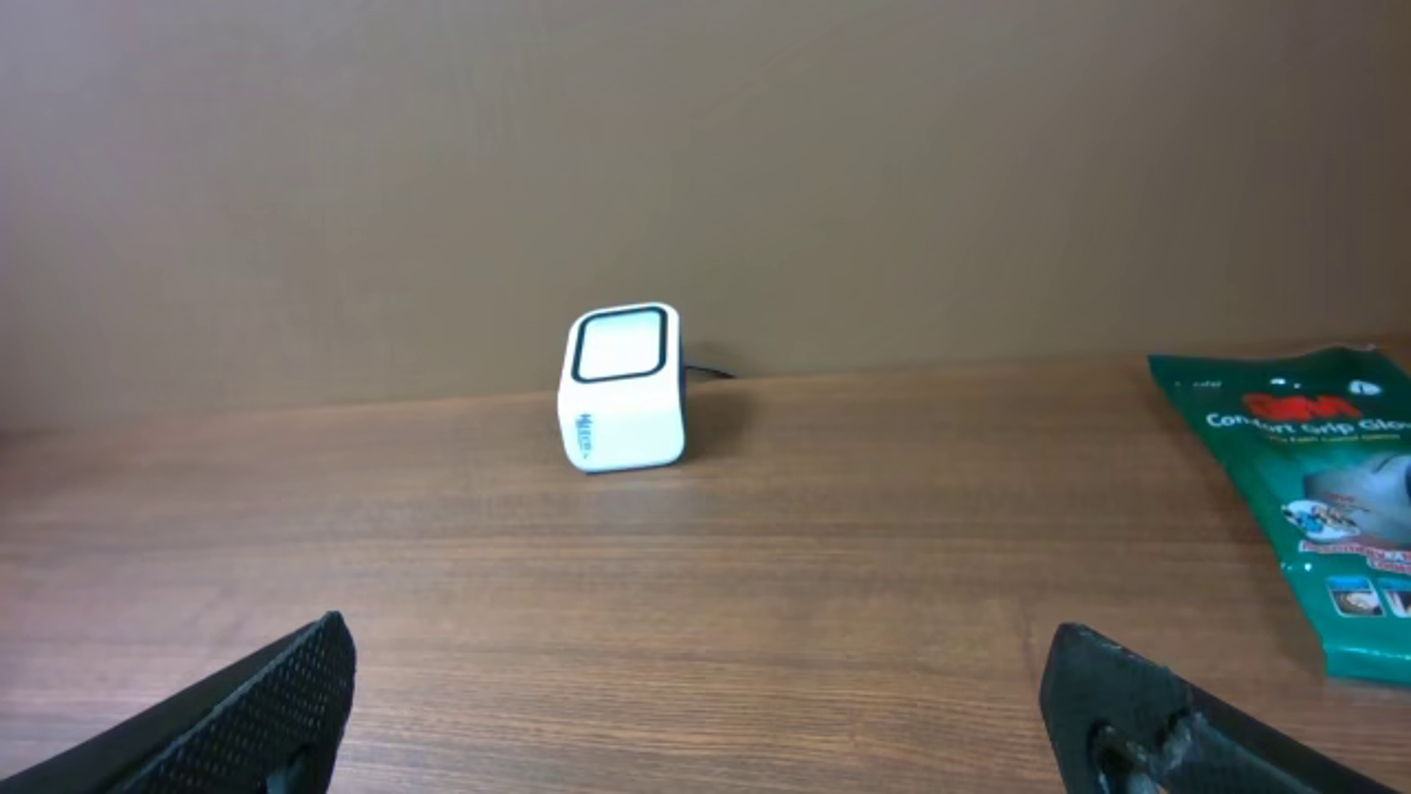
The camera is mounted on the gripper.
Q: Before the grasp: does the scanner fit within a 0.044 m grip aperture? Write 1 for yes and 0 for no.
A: 0
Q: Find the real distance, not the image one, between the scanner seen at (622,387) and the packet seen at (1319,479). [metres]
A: around 0.408 m
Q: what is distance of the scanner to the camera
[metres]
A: around 0.508 m
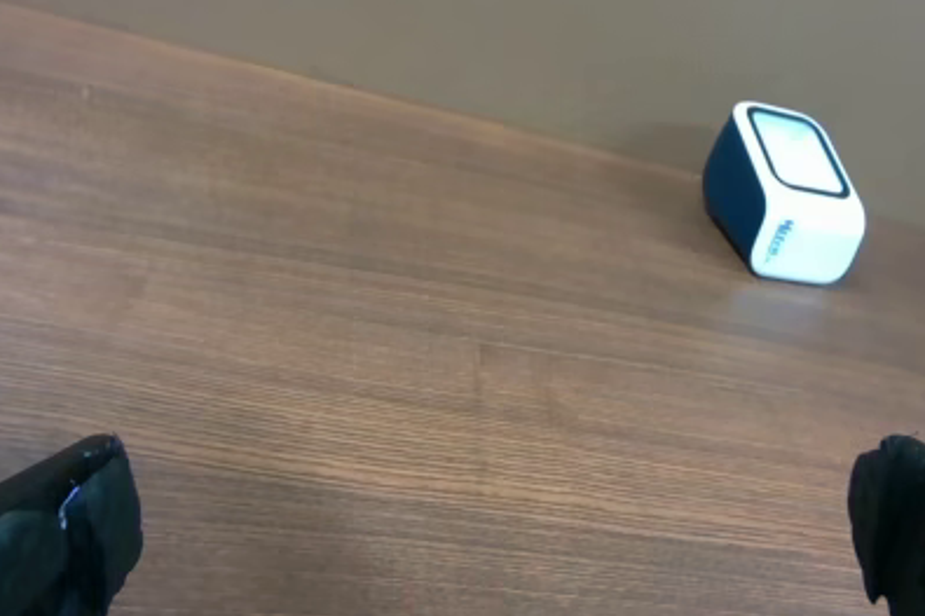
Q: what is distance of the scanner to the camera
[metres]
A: around 0.524 m
